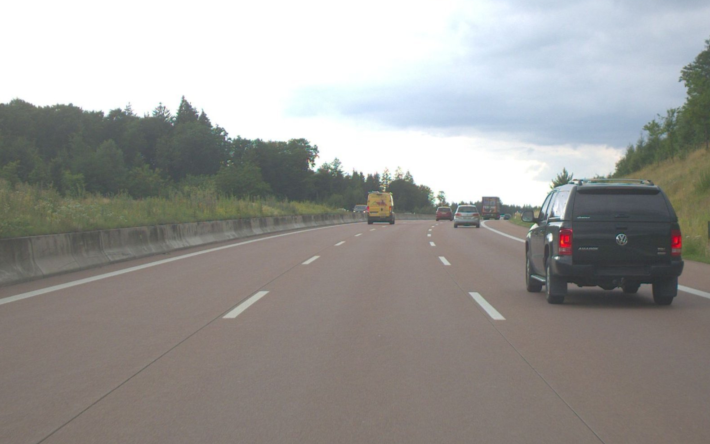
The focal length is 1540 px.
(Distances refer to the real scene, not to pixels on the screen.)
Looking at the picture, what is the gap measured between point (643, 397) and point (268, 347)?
4.89 meters

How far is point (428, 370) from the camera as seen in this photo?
13.8 m

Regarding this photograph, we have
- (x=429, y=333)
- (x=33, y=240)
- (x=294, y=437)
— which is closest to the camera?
(x=294, y=437)

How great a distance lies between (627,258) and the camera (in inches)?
812

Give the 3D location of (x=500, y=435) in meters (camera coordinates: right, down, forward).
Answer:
(0.95, 1.38, 10.02)

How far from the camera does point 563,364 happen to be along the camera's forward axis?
14.4 metres

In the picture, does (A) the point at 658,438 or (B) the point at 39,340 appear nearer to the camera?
(A) the point at 658,438

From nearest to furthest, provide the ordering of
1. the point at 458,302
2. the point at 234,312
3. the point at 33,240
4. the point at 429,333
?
the point at 429,333, the point at 234,312, the point at 458,302, the point at 33,240

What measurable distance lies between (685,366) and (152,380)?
16.3ft

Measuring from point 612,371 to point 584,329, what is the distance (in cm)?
440

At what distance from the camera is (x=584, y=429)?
34.0ft

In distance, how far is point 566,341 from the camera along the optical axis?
55.0 ft

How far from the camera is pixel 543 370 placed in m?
13.9

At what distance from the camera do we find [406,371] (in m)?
13.8

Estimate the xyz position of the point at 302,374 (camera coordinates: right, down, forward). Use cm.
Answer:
(-46, 132, 1347)

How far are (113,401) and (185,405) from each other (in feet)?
2.00

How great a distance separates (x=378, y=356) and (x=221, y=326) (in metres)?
3.81

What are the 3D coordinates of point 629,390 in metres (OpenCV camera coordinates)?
(2.23, 1.36, 12.50)

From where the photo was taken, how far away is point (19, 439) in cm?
972

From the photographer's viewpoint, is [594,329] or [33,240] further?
[33,240]

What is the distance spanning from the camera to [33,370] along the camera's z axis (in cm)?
1359

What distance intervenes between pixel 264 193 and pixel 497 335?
62.0 m

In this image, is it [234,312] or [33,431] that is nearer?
[33,431]
